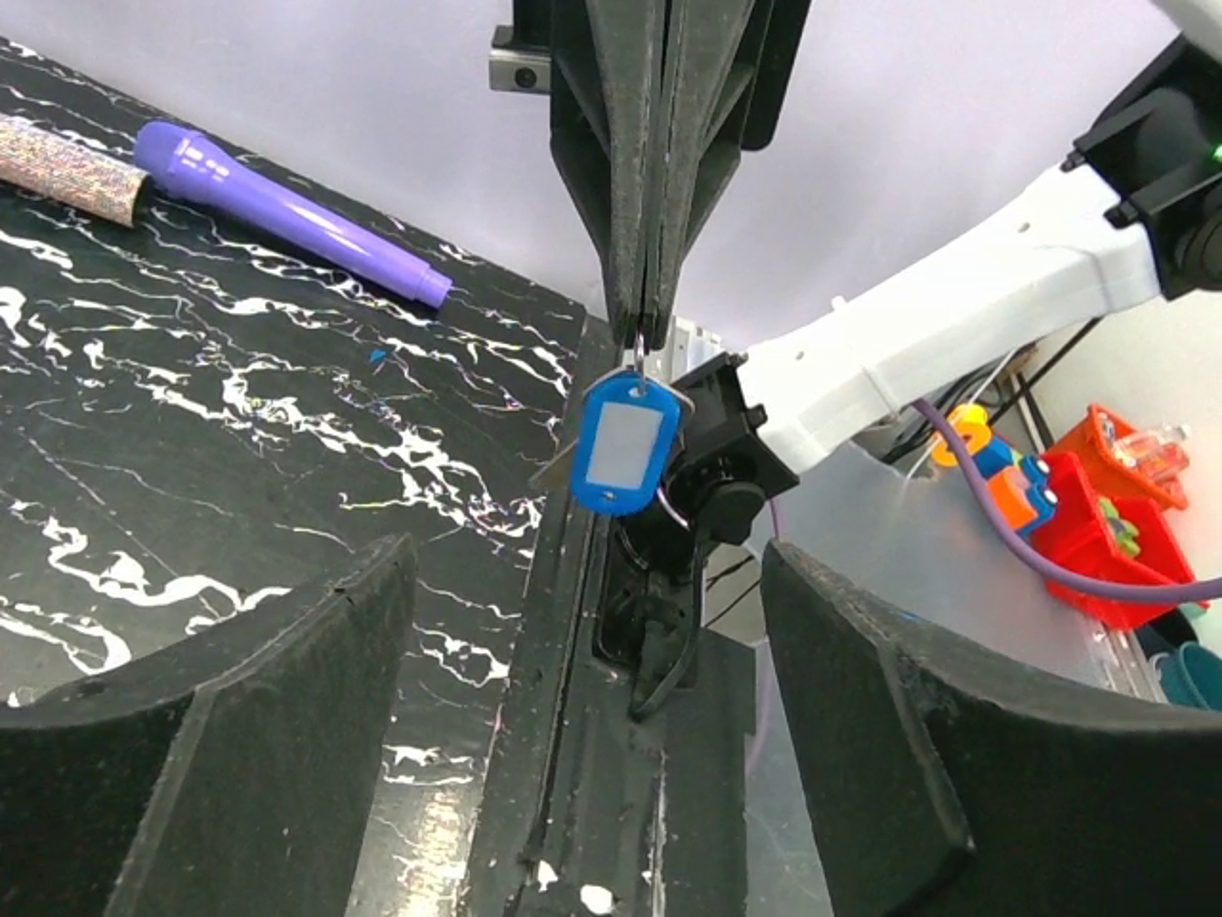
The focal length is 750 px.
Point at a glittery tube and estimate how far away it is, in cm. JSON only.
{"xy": [44, 163], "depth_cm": 46.8}
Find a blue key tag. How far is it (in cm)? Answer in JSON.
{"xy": [631, 415], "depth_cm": 17.3}
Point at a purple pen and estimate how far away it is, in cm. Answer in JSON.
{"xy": [184, 163], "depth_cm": 51.3}
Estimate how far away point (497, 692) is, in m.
0.410
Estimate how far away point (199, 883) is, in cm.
7.2
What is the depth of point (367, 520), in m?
0.443
